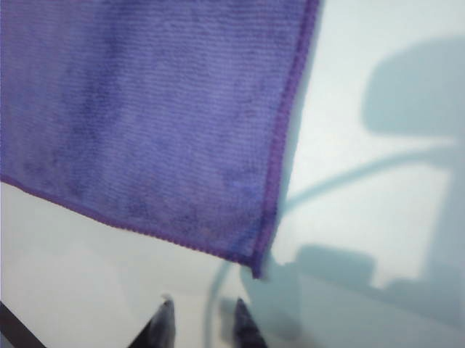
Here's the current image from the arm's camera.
> Would the cloth at pixel (146, 108) appear on the left or right if this photo were shown unmirrored? Answer in JSON.
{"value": "left"}
> If the photo were rotated 180 degrees, which side would the cloth at pixel (146, 108) end up on, left or right? Answer in JSON.
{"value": "right"}
